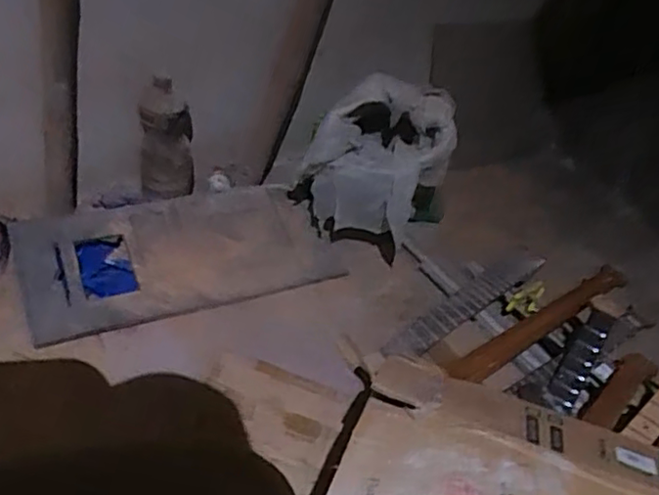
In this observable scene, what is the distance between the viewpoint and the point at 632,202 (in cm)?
151.4

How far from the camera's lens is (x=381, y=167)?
123.1cm

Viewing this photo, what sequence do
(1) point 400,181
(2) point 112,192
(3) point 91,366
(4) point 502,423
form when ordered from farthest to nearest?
1. (2) point 112,192
2. (1) point 400,181
3. (3) point 91,366
4. (4) point 502,423

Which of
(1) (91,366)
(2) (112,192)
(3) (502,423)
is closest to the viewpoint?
(3) (502,423)

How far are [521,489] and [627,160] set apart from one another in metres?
1.159

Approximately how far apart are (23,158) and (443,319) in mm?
828

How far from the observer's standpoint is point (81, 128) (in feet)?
4.396

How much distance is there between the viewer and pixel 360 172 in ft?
4.040

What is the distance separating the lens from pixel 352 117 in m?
1.286

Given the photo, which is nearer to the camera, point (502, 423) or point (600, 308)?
point (502, 423)

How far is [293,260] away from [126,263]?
1.090 ft

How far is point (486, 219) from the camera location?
1555mm

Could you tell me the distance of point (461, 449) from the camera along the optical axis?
64.1cm

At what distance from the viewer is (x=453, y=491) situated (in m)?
0.604

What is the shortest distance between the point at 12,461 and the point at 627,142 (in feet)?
4.950

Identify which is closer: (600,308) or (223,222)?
(600,308)

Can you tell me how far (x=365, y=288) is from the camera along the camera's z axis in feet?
4.344

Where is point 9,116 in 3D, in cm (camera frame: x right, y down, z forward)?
(-57.9, -23.6, 115.8)

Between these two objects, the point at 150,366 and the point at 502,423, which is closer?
the point at 502,423

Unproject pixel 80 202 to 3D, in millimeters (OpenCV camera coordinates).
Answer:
(-525, -94, 1351)

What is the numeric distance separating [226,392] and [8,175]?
58.3cm

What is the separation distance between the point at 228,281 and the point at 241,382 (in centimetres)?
23.6

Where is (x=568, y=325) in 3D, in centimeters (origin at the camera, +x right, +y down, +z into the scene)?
(45.5, 14.8, 121.7)
